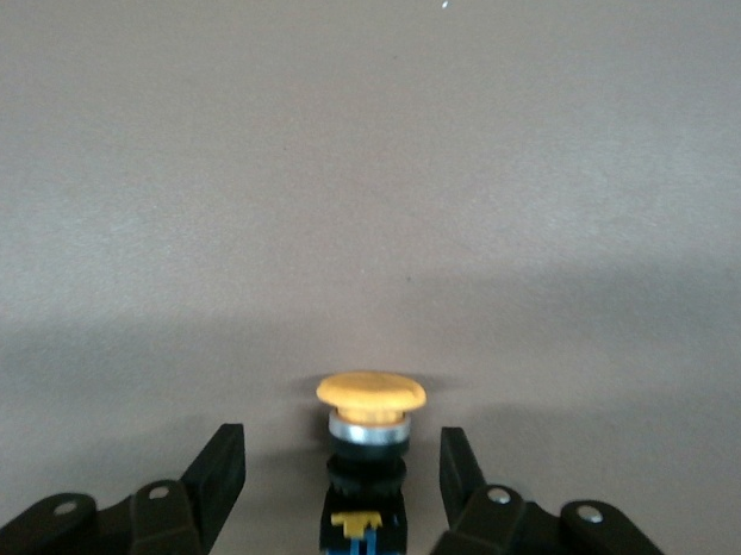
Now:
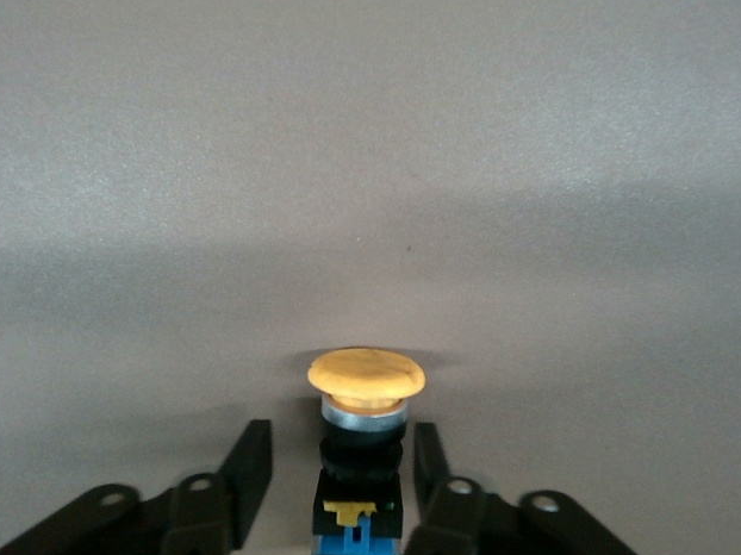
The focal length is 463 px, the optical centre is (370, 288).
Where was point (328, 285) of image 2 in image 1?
[335, 313]
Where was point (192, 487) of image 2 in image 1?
on the gripper
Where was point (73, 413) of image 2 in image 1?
[87, 439]
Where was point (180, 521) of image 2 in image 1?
on the gripper
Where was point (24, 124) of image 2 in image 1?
[66, 169]
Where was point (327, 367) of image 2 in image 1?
[334, 383]
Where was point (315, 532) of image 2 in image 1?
[322, 547]
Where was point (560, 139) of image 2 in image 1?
[542, 182]
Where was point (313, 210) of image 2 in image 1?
[322, 244]
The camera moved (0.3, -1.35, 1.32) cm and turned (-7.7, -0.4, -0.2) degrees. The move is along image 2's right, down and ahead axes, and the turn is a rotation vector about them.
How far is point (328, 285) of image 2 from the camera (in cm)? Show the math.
Same point in image 1: (335, 313)
Lens distortion: small
Without the rotation = (335, 313) rotated by (7.7, 0.4, 0.2) degrees = (338, 251)
Shift in y = 251 - 285 = -34 px
Pixels from centre = 251 - 288 = -37 px
Depth = (focal length × move down - pixels from centre × move ahead) / shift = (463 × (-1.35) - (-37) × 1.32) / (-34) = (-625.05 - (-48.84)) / (-34) = -576.21 / (-34) = 16.9 cm
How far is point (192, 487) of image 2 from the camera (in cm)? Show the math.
Same point in image 1: it moves with the camera, so can't triangulate
Depth ≈ 11.4 cm
